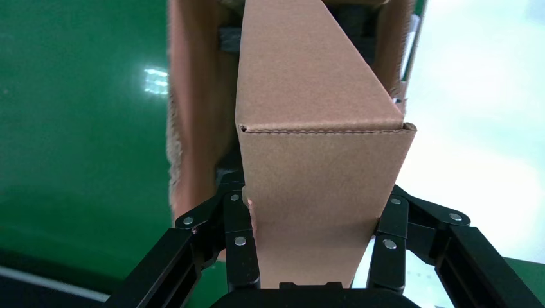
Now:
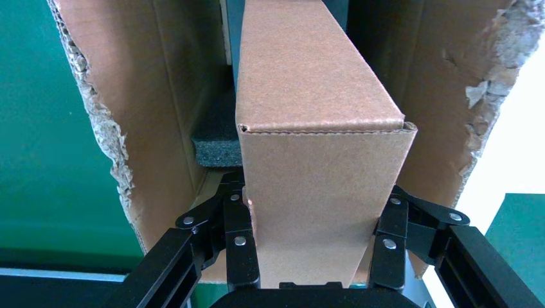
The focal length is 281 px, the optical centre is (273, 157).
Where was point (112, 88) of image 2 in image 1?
[181, 126]
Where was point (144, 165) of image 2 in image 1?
[185, 172]
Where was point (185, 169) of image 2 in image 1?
[206, 186]
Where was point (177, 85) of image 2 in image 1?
[212, 132]
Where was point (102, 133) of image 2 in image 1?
[171, 148]
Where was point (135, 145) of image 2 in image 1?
[183, 159]
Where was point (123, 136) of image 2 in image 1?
[180, 152]
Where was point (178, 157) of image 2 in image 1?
[203, 177]
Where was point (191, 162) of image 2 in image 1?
[211, 184]
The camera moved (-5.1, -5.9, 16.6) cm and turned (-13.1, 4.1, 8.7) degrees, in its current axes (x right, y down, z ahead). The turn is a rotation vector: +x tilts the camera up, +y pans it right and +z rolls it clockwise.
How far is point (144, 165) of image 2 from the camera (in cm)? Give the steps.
Match in image 1: (185, 172)
Lens distortion: small
Corrected for the turn = (185, 172) rotated by (13.1, -4.1, -8.7) degrees = (160, 122)
Parallax in y = 122 - 165 = -43 px
Pixels from centre = 122 - 157 = -35 px
Depth = (focal length * move down - pixels from centre * move ahead) / parallax = (281 * (-5.9) - (-35) * 16.6) / (-43) = (-1657.9 - (-581)) / (-43) = -1076.9 / (-43) = 25.0 cm
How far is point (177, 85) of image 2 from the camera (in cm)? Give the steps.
Match in image 1: (212, 132)
Lens distortion: small
Corrected for the turn = (212, 132) rotated by (13.1, -4.1, -8.7) degrees = (179, 76)
Parallax in y = 76 - 85 = -9 px, too small to triangulate
Estimated depth: about 33.3 cm
